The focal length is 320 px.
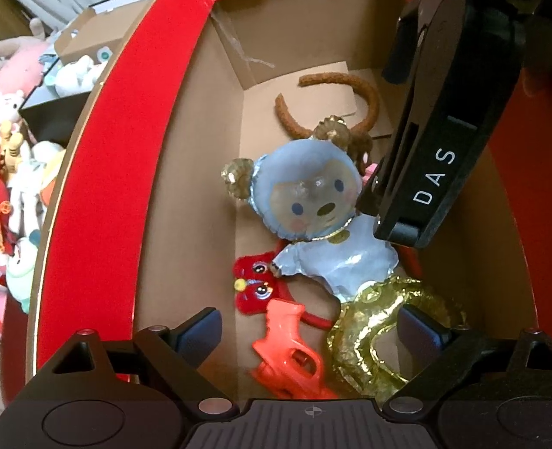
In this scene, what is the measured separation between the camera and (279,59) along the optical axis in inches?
17.47

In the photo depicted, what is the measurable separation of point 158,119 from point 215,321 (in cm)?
18.3

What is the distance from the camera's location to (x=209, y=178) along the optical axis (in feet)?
1.091

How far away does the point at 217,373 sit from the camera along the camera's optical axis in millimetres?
274

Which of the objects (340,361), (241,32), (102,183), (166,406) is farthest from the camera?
(241,32)

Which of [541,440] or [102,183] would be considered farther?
[102,183]

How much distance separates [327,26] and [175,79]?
0.251 meters

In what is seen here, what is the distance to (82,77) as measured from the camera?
24.24 inches

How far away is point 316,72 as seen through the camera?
456 millimetres

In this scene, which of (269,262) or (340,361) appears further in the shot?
(269,262)

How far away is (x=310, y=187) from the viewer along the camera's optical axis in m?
0.286

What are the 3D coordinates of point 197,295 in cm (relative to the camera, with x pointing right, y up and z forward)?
(-6.9, -6.1, 27.5)

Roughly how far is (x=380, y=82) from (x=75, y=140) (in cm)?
41.0

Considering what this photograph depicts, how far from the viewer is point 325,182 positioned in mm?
286

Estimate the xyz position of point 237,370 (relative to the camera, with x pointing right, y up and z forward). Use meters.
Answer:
(-0.043, -0.151, 0.314)

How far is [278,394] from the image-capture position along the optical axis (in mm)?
286

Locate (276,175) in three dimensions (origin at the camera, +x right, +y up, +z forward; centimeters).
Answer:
(0.1, 4.5, 29.6)

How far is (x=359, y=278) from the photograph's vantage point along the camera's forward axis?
0.276 meters

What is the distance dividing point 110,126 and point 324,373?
0.866 feet

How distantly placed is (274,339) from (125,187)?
0.186m

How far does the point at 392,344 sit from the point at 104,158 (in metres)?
0.265

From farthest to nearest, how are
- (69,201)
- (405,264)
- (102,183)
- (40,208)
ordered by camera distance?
(40,208) → (405,264) → (102,183) → (69,201)

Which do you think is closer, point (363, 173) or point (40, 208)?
point (363, 173)
